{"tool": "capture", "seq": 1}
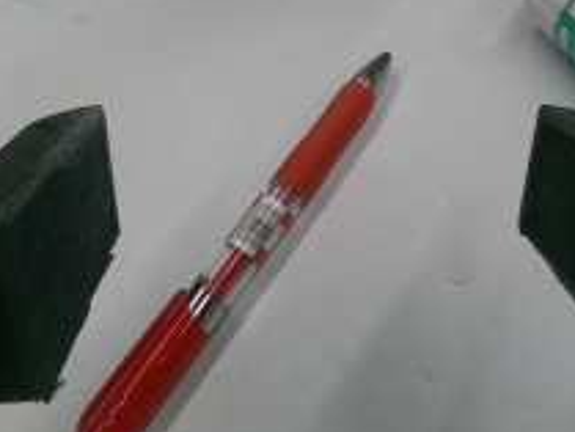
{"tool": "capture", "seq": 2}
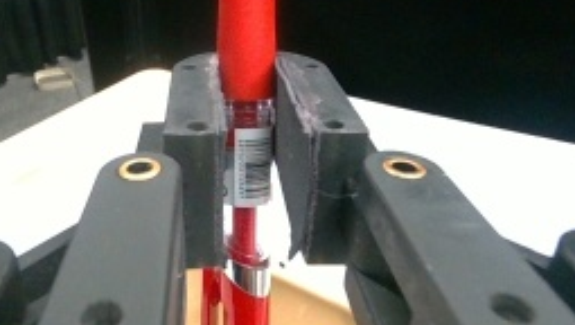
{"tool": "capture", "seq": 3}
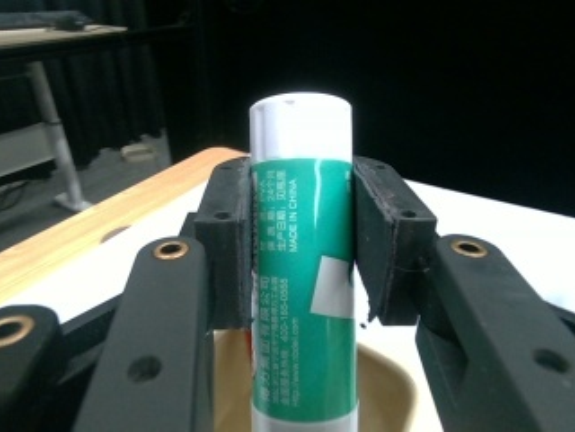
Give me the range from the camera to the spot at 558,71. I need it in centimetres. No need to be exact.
68

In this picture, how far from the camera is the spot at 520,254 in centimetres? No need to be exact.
36

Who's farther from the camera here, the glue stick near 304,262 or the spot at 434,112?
spot at 434,112

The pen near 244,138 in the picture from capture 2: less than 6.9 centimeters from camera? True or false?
false

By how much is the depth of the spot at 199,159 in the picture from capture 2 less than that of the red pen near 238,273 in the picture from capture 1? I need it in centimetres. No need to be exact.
8

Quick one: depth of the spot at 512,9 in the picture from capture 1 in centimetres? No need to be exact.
19

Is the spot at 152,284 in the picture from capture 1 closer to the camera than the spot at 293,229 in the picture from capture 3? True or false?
false

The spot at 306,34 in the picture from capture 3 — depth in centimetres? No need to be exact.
94

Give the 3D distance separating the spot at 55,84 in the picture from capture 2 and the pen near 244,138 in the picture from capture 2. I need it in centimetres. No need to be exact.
226

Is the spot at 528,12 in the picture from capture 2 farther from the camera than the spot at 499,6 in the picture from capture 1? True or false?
true

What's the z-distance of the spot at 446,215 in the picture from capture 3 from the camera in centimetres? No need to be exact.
42

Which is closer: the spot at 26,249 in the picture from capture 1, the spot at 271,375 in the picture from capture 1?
spot at 26,249 in the picture from capture 1

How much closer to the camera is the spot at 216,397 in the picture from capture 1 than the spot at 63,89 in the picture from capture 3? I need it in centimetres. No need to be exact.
163

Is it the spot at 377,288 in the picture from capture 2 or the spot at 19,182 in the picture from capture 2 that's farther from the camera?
spot at 19,182 in the picture from capture 2

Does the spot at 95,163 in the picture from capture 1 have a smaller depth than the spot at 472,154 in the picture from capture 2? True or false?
true

